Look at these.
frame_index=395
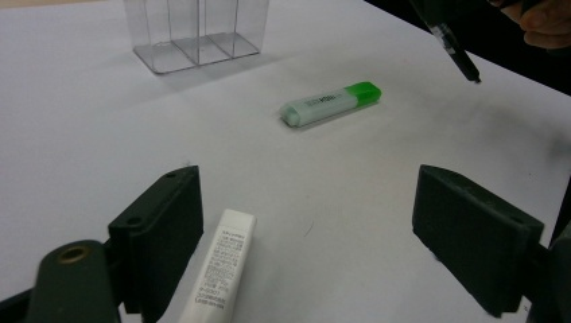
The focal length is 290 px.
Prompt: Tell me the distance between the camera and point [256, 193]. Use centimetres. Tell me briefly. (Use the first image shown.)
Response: Looks like 20.1 centimeters.

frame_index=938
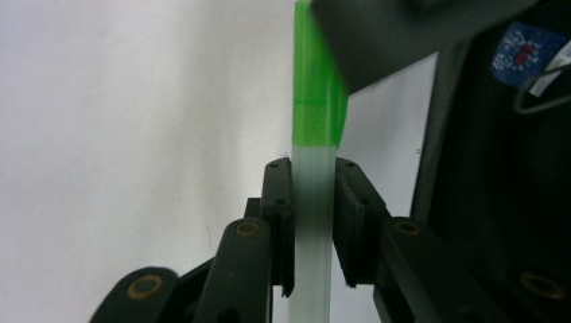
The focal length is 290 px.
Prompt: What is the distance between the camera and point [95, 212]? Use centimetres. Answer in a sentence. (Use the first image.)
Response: Its depth is about 16.8 centimeters.

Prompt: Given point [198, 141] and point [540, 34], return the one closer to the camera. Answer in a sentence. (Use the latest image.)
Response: That would be point [198, 141].

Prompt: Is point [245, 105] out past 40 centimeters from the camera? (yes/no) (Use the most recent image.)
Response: No.

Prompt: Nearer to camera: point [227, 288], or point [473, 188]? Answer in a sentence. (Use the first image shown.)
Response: Point [473, 188] is the nearer one.

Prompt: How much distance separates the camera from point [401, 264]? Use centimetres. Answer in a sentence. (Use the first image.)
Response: Its depth is about 18.5 centimeters.

